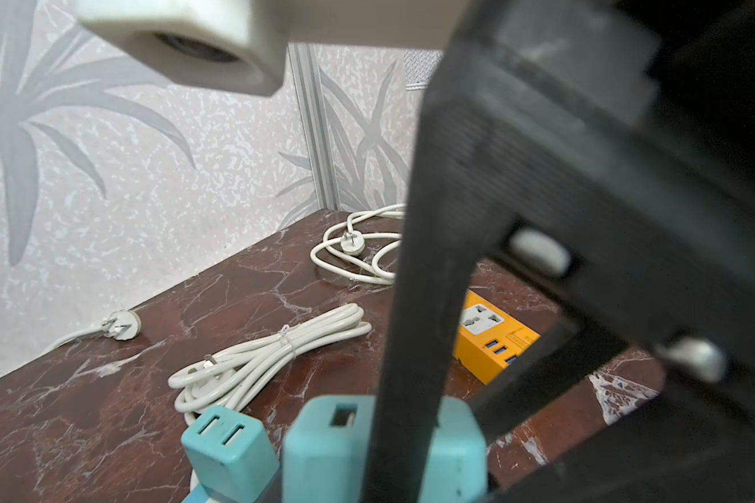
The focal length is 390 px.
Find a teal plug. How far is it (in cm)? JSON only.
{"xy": [227, 444], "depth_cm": 19.7}
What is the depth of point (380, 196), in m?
0.745
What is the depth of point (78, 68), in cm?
44.9
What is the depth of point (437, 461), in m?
0.072
